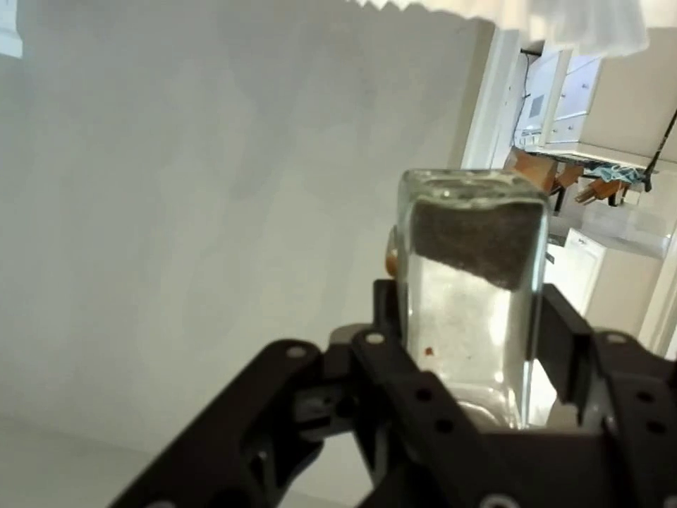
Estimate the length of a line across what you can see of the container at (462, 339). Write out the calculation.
Actual size ≈ 4.2 cm
Opposite edges: (396, 287), (539, 302)
Size in pixels = sqrt((539 - 396)^2 + (302 - 287)^2) = 144 px
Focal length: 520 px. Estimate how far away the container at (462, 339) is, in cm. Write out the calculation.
Depth = focal length * actual size / size in pixels = 520 * 4.2 / 144 = 15.2 cm
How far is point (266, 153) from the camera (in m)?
1.789
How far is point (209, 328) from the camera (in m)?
1.946
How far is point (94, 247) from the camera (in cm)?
192.6
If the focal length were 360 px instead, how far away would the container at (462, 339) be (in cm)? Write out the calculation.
Depth = focal length * actual size / size in pixels = 360 * 4.2 / 144 = 10.5 cm
